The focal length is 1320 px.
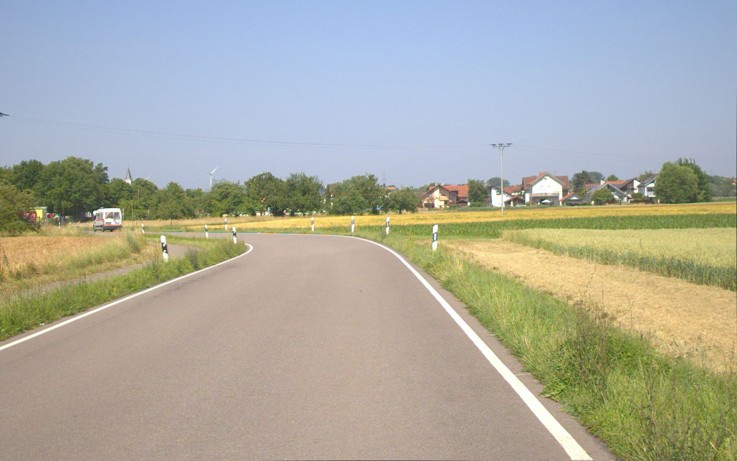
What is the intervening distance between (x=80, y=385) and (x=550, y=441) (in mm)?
4912

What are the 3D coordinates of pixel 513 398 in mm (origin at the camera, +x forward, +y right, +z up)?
(10462, 1175, -1364)

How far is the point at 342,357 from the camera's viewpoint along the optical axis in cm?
1337

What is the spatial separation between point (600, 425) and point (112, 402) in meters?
3.96

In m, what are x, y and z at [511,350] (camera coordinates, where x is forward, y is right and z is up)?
(14.01, 1.55, -1.32)

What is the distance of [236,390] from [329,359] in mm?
2270

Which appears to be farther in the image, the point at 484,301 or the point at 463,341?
the point at 484,301

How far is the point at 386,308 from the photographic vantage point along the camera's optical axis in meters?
19.7

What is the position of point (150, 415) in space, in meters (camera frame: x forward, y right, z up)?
(9.74, -1.59, -1.39)

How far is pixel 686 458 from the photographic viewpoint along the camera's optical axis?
261 inches

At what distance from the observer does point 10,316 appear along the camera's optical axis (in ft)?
57.8

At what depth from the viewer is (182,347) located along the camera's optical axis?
14.7 metres

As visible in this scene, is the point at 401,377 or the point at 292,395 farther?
the point at 401,377

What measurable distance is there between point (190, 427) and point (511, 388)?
3.19m

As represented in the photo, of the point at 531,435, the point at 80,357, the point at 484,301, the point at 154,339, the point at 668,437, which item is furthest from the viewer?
the point at 484,301

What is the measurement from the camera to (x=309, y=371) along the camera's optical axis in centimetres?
1210

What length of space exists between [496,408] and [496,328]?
627cm

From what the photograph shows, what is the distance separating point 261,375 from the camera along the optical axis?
1182 centimetres

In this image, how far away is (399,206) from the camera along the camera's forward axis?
60.1 m

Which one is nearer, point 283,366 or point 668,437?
point 668,437

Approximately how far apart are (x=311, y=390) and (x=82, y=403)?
73.1 inches

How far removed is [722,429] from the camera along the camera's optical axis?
7.53 m

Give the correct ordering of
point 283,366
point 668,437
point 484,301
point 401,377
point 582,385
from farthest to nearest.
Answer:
point 484,301, point 283,366, point 401,377, point 582,385, point 668,437
